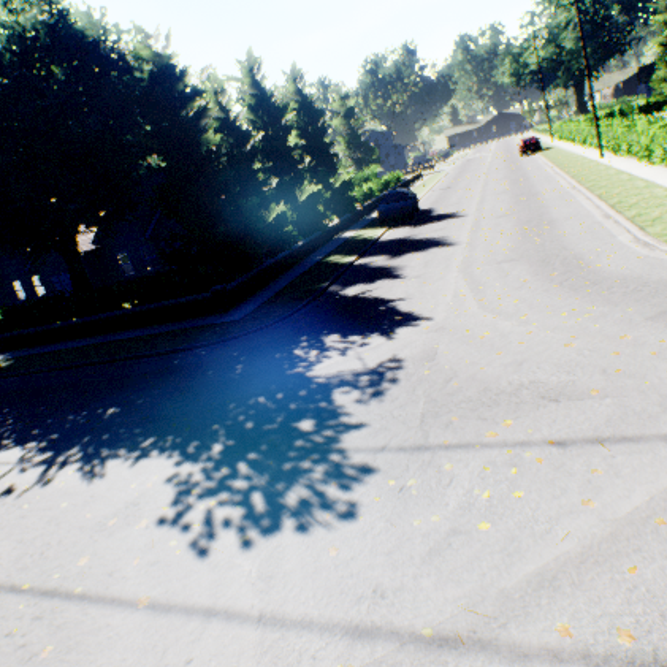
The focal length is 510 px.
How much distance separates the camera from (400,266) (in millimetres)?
17436

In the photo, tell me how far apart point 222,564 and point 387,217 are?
78.6 feet

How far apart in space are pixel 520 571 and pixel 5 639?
5161 mm

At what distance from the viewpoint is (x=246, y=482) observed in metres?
7.07

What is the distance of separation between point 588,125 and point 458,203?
15680 mm

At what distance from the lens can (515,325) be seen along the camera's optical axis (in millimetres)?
9922

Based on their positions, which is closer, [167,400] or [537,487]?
[537,487]

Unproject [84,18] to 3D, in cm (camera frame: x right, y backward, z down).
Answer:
(-999, -1828, -1267)

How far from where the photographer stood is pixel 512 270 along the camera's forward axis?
1354cm

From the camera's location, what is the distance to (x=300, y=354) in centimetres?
1147

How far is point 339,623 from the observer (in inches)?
183

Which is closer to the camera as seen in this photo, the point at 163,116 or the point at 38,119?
the point at 38,119

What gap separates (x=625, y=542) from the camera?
15.7ft

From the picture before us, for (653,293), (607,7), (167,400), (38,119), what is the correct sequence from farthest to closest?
(607,7) → (38,119) → (167,400) → (653,293)

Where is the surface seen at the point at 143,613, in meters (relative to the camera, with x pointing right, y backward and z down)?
(-1.93, -5.26, 2.77)

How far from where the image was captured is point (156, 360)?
14.2 metres

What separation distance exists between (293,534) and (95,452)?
5.14 meters

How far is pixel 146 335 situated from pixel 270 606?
13.8 m

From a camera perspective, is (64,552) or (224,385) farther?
(224,385)

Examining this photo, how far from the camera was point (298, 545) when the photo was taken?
5.67 metres

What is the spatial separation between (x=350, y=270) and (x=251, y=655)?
51.1 ft

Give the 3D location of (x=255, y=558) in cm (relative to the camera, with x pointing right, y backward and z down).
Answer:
(-86, -564, 236)

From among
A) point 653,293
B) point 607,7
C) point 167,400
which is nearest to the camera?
point 653,293
